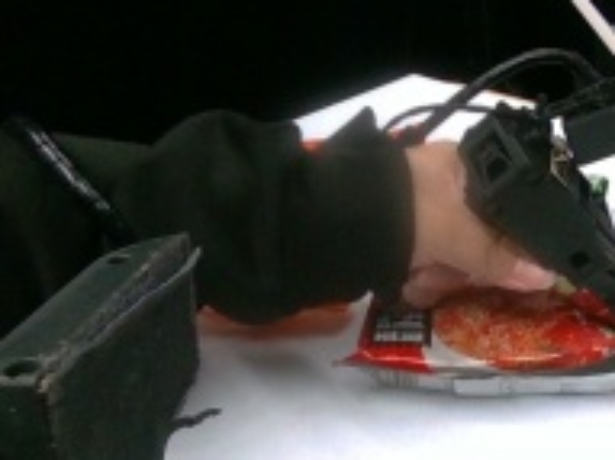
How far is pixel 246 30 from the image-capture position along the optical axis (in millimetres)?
1353

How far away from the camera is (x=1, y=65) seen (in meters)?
1.118

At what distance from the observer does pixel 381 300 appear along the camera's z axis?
0.373 metres

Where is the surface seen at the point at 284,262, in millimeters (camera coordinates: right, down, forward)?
(-9, 14, 306)

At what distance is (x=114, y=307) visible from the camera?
0.079 meters

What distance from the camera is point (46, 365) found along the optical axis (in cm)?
6.8

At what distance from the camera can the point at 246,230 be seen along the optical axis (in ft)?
0.982

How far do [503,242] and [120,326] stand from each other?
249mm

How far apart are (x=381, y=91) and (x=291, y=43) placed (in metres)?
0.706

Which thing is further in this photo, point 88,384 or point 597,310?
point 597,310

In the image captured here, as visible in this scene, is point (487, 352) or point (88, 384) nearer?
point (88, 384)

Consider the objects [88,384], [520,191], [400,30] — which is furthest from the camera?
[400,30]

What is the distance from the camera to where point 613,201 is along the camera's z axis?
48.3 cm

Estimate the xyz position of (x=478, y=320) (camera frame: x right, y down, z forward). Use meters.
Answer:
(0.086, 0.045, 0.342)

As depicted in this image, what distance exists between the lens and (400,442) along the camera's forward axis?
0.331 m

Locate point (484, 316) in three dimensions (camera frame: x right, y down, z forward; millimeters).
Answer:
(89, 44, 343)

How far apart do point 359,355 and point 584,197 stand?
0.131 metres

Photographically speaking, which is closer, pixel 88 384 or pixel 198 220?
pixel 88 384

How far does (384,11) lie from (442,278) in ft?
4.322

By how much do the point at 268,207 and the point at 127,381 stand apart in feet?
0.718

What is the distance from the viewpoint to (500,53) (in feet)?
5.441

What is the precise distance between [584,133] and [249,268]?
0.503 feet

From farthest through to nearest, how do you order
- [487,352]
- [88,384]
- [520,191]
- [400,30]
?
[400,30] > [487,352] > [520,191] > [88,384]
